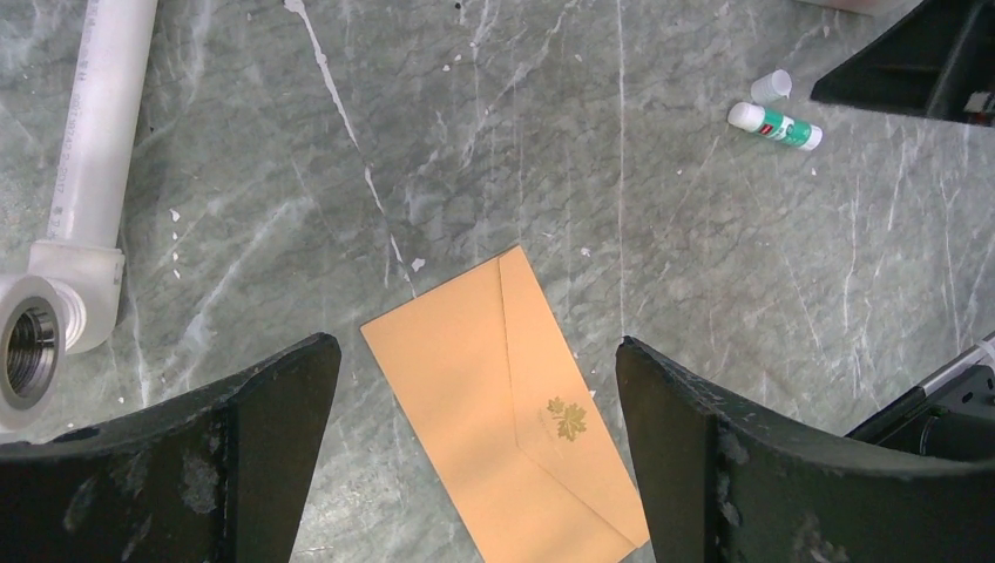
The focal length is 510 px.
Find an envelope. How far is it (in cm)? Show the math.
Position in the image: (474, 358)
Opposite edges: (435, 469), (588, 393)
Apparent span = sqrt((588 - 435)**2 + (469 - 393)**2) = 171 px
Real span ~ 10.8 cm
Distance = focal length * real span / apparent span = 510 * 10.8 / 171 = 32.2 cm
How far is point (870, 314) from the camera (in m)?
0.428
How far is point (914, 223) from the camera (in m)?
0.451
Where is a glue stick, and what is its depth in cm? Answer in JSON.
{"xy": [758, 120], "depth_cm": 37.0}
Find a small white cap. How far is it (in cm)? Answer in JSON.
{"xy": [772, 88], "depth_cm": 37.4}
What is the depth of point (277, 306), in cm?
27.5
